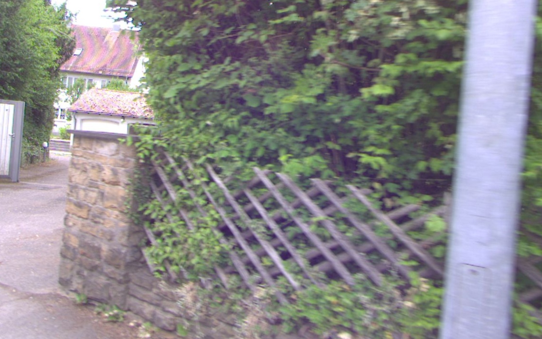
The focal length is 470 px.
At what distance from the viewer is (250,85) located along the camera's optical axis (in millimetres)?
3137

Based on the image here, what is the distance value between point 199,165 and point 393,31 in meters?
1.50

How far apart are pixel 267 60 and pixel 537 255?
2145 millimetres

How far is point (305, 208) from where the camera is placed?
109 inches

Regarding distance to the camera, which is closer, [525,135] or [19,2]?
[525,135]

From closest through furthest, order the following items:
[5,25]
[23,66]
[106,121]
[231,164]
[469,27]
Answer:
[469,27], [231,164], [5,25], [23,66], [106,121]

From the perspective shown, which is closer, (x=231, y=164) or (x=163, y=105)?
(x=231, y=164)

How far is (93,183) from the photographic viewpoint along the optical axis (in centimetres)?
369

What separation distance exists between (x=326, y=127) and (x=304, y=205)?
523 mm

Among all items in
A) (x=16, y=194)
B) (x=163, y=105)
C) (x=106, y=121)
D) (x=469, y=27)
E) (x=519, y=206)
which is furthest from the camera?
(x=106, y=121)

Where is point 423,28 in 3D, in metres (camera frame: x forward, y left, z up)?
(2.35, -0.76, 0.68)

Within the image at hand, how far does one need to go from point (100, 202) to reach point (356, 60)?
2186 millimetres

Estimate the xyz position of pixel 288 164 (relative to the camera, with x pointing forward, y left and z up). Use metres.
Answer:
(2.84, -0.10, 0.03)

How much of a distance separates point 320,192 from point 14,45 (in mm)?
11832

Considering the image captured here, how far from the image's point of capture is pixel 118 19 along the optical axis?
3797 mm

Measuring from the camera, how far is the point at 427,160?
8.72ft

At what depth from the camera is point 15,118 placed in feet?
34.0

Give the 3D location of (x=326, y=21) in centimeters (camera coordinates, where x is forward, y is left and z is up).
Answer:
(284, -34, 86)

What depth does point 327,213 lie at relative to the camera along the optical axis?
2.63 m

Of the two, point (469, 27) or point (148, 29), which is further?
point (148, 29)

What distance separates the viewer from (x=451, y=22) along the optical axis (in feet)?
7.85

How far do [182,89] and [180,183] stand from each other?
0.65m

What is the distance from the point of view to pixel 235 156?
122 inches
